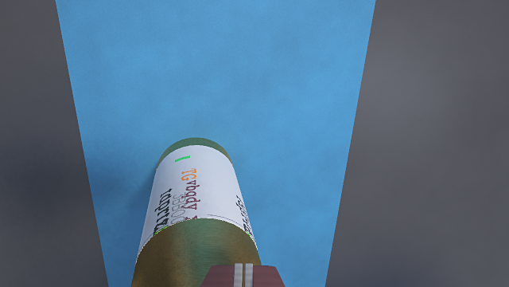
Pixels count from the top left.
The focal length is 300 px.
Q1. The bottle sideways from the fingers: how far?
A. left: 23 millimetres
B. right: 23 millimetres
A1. A

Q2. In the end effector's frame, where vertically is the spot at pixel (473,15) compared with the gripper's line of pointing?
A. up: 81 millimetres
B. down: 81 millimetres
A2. A

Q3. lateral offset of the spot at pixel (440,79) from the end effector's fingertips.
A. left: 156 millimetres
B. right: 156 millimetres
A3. B

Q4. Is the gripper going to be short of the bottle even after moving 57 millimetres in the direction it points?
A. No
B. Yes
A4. A

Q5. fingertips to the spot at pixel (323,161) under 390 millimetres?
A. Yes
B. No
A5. A

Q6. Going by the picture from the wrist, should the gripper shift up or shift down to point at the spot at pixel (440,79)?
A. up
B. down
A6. A

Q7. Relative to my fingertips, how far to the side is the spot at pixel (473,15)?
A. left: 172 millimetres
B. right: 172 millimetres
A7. B

